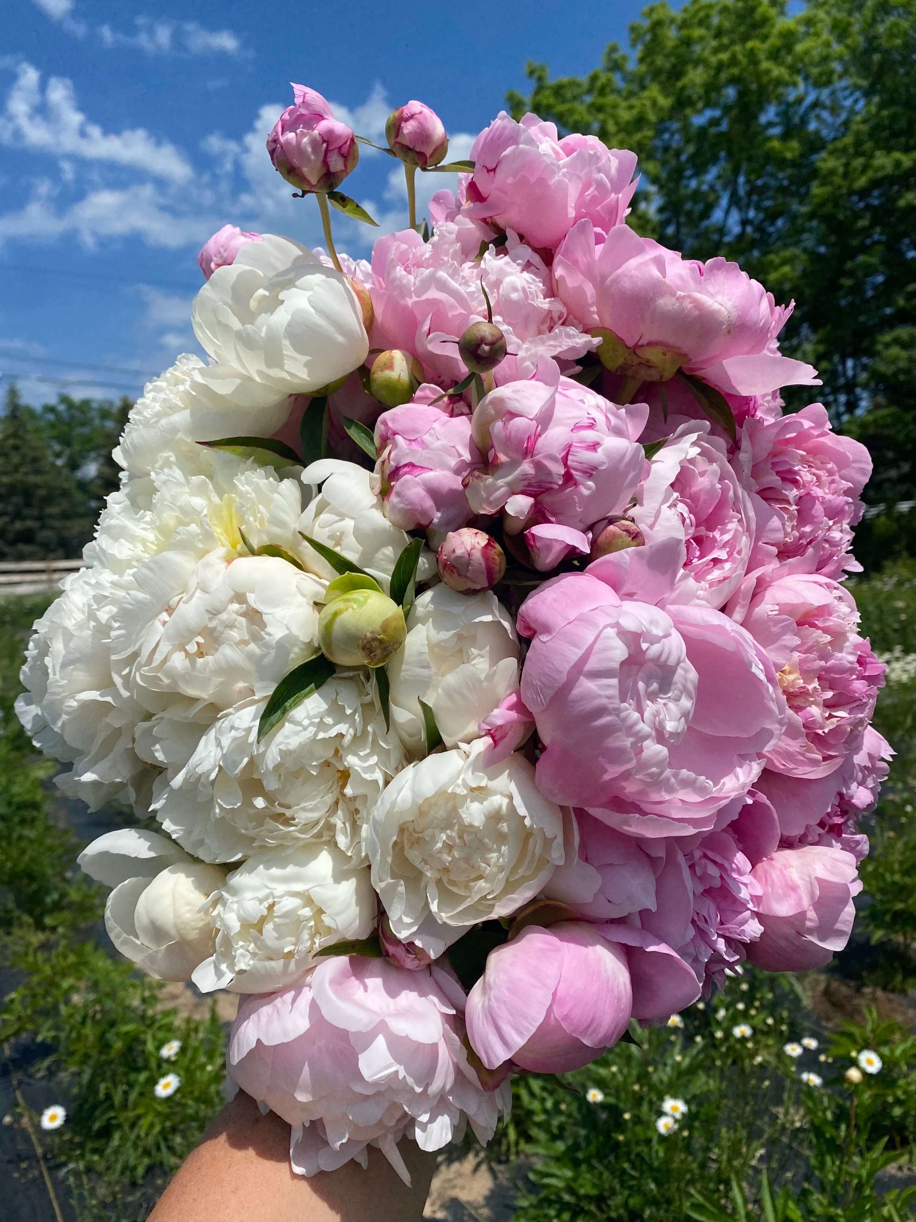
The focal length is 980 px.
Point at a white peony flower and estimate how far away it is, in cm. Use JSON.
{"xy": [275, 772], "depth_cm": 38.4}
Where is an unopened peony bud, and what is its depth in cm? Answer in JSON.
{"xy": [311, 144], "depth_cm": 44.1}
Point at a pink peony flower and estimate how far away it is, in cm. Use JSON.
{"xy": [363, 1062], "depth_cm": 37.5}
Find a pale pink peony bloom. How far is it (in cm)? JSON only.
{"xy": [642, 697], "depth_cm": 36.3}
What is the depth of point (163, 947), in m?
0.425
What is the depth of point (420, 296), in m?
0.431
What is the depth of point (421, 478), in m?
0.395
